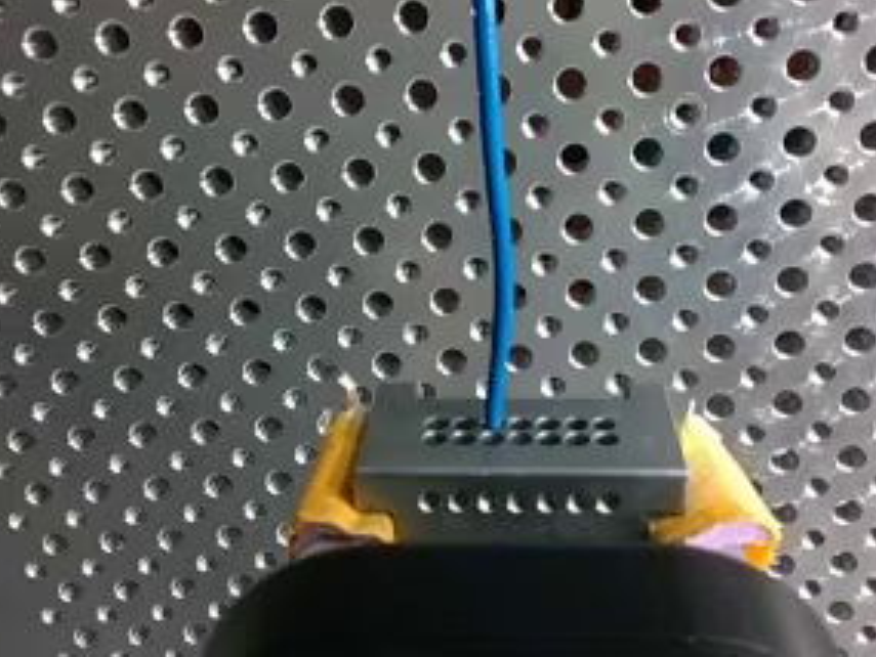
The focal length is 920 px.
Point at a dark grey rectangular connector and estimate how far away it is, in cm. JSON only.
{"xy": [564, 480], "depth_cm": 11.3}
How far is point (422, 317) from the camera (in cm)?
27.5
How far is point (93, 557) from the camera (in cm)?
31.4
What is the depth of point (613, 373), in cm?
28.1
